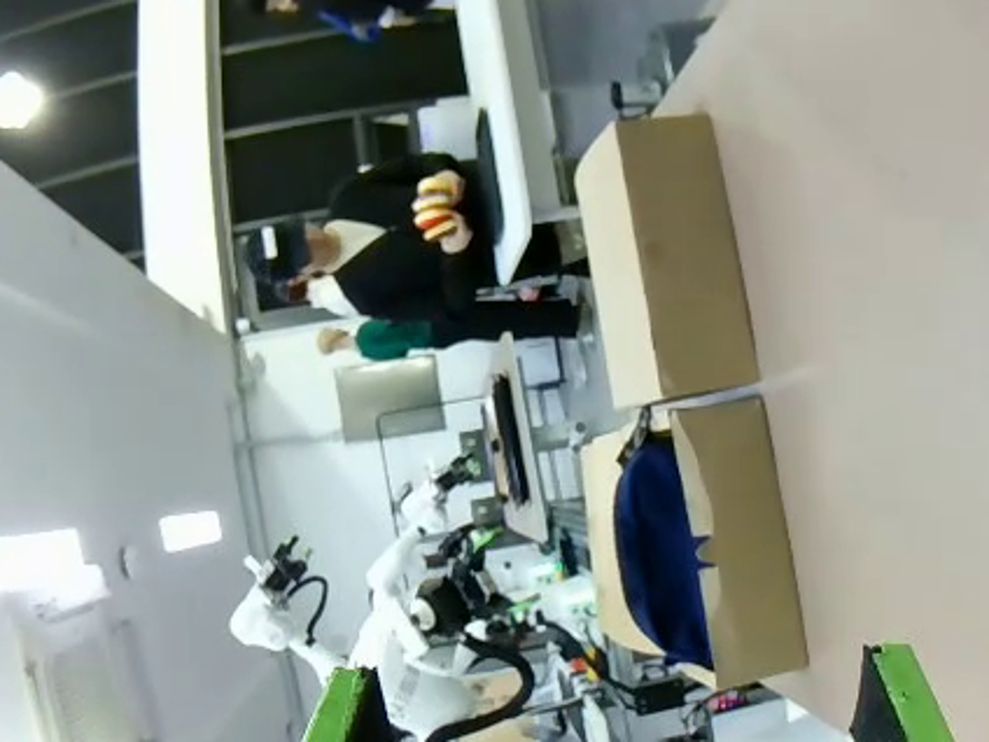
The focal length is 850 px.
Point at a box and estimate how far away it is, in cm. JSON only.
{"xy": [649, 180], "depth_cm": 68.7}
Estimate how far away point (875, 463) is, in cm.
54.1
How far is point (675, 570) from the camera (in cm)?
76.4
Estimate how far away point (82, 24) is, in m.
4.607
